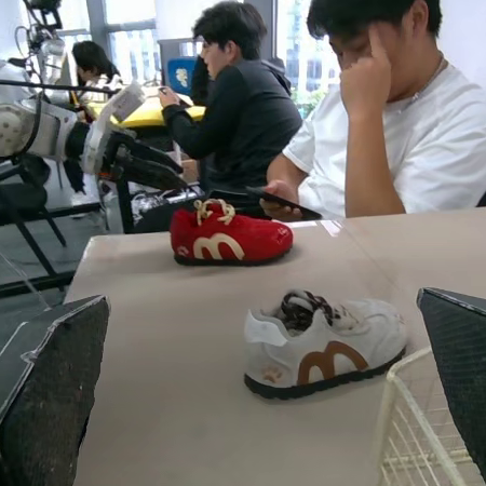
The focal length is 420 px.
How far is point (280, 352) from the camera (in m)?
0.31
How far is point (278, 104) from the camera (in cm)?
127.3
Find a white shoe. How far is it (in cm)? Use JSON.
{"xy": [321, 345], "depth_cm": 31.6}
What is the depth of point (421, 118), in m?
0.77
